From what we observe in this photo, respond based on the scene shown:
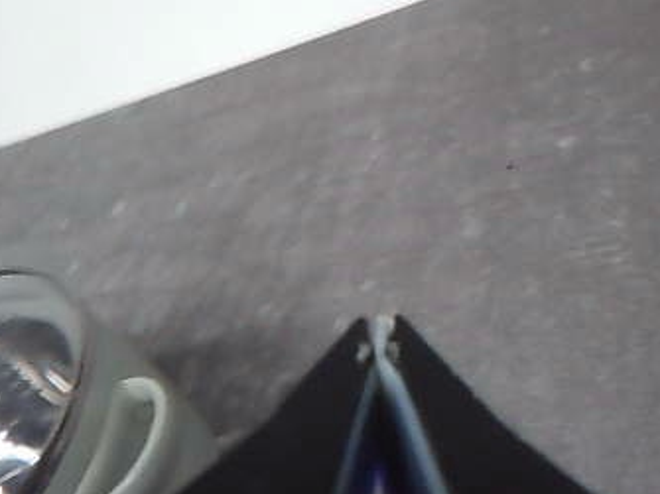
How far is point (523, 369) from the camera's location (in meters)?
0.45

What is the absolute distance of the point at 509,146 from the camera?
22.96 inches

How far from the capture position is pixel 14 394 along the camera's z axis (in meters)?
0.51

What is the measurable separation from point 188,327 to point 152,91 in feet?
1.34

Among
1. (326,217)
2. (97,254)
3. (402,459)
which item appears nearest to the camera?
(402,459)

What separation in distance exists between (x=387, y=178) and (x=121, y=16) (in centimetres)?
40.2

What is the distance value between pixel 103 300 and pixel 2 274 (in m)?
0.21

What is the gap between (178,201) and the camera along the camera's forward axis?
29.39 inches

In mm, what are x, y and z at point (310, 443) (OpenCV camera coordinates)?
(-2, 20, 93)

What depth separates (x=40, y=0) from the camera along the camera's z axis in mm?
887

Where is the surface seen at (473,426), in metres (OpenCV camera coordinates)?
(0.015, 0.019, 0.096)

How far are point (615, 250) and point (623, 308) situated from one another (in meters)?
0.04

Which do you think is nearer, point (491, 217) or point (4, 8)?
point (491, 217)

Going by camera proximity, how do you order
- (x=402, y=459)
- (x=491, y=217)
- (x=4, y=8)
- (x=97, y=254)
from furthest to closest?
1. (x=4, y=8)
2. (x=97, y=254)
3. (x=491, y=217)
4. (x=402, y=459)

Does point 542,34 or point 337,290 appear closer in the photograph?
point 337,290

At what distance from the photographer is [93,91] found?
3.152ft

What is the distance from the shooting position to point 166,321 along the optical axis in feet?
2.08

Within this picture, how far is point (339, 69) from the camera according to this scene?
78.2 centimetres

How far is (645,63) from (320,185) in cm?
24.7

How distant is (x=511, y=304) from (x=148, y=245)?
0.34 m

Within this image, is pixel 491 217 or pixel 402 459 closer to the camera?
pixel 402 459

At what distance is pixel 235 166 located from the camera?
0.74m

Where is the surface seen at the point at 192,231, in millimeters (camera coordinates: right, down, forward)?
(-107, -13, 702)
